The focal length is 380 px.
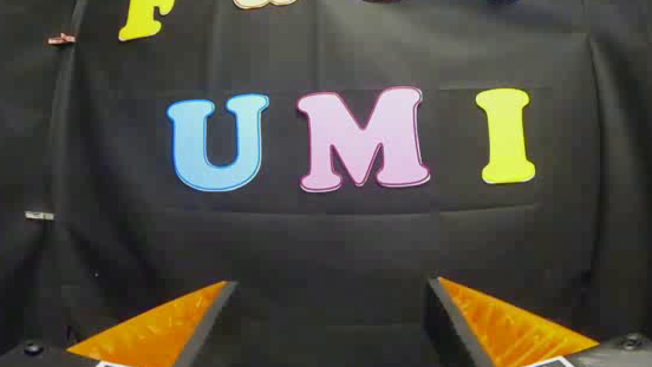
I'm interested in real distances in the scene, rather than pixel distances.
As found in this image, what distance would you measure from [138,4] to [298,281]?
1203 millimetres

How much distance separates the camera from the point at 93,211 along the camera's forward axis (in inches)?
43.64

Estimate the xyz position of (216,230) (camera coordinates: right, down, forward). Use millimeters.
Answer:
(-315, 167, 1077)

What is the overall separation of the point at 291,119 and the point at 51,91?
89.2 centimetres

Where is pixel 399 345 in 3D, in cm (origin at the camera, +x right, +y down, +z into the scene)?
(21.1, 57.2, 103.6)

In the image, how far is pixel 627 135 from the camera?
0.855m

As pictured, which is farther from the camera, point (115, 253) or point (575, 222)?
point (115, 253)

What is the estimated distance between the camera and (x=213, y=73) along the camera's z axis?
3.536 ft

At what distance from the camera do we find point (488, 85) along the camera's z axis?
1.009 meters

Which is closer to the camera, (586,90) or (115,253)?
(586,90)

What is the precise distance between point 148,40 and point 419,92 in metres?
0.912

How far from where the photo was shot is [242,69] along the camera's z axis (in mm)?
1071

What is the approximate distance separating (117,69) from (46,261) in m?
0.827

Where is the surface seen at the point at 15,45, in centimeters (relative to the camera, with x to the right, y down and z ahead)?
(-103.3, -44.2, 84.7)

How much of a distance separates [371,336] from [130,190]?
0.888 metres

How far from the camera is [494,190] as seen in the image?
100.1cm

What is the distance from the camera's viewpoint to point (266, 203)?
1.060 metres

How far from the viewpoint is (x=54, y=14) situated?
3.329 feet

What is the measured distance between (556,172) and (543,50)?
0.448 meters

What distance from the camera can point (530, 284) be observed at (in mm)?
992
